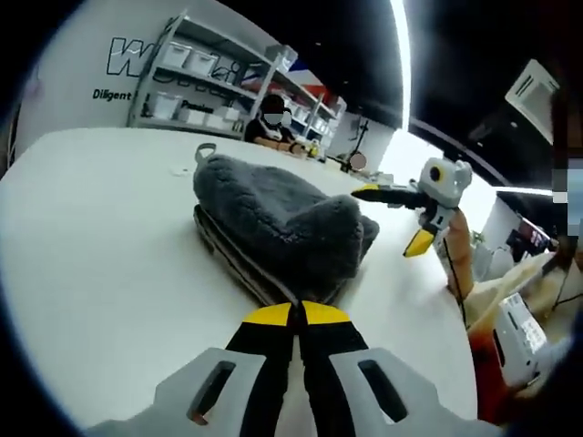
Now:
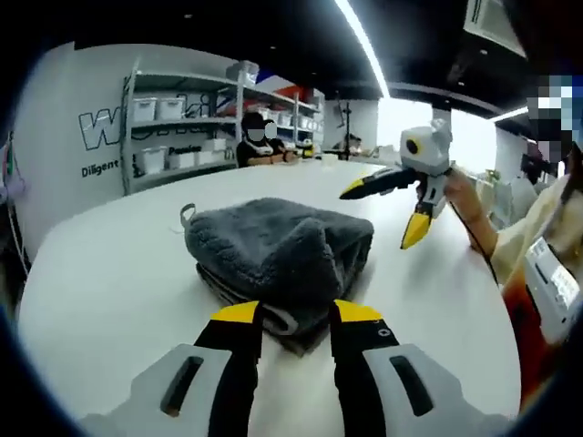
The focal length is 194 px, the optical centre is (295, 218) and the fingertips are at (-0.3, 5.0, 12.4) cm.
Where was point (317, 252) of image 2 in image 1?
[350, 227]
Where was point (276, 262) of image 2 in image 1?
[309, 223]
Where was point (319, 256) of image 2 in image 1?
[351, 231]
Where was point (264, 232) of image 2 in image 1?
[283, 198]
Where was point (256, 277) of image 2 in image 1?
[281, 232]
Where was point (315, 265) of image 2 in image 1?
[345, 239]
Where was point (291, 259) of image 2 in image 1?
[323, 225]
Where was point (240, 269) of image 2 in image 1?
[263, 219]
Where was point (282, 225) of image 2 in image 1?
[301, 198]
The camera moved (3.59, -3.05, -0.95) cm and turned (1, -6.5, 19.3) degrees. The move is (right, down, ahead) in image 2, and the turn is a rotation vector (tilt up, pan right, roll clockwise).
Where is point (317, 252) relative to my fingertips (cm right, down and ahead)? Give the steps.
Same point in image 1: (350, 227)
Lens distortion: small
With the camera's turn undone = (350, 227) rotated by (-1, 6.5, -19.3) degrees = (375, 208)
Shift in x = 375 - 317 = 58 px
Pixels from centre = 375 - 295 = 80 px
Depth = (focal length * move right - pixels from centre * move ahead) / shift = (194 * 3.59 - 80 * (-0.95)) / 58 = (696.46 - (-76)) / 58 = 772.46 / 58 = 13.3 cm
Right of the camera = (x - centre x) * depth / focal length = (317 - 295) * 13.3 / 194 = 1.5 cm
Down from the camera = (y - centre y) * depth / focal length = (252 - 218) * 13.3 / 194 = 2.3 cm
From the fingertips = (right, down, depth) - fingertips = (1.5, 2.3, 13.3) - (-0.3, 5.0, 12.4) = (1.8, -2.7, 0.9) cm
If I closed now, would that point be between the fingertips? no
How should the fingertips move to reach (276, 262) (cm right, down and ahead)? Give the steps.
Same point in image 1: (309, 223)
Lens distortion: small
With the camera's turn undone = (309, 223) rotated by (-1, 6.5, -19.3) degrees = (332, 218)
Shift in x = 332 - 276 = 56 px
Pixels from centre = 332 - 295 = 37 px
Depth = (focal length * move right - pixels from centre * move ahead) / shift = (194 * 3.59 - 37 * (-0.95)) / 56 = (696.46 - (-35.15)) / 56 = 731.61 / 56 = 13.1 cm
Right of the camera = (x - centre x) * depth / focal length = (276 - 295) * 13.1 / 194 = -1.3 cm
Down from the camera = (y - centre y) * depth / focal length = (262 - 218) * 13.1 / 194 = 3.0 cm
From the fingertips = (right, down, depth) - fingertips = (-1.3, 3.0, 13.1) - (-0.3, 5.0, 12.4) = (-1.0, -2.0, 0.7) cm
If I closed now, would that point be between the fingertips? no
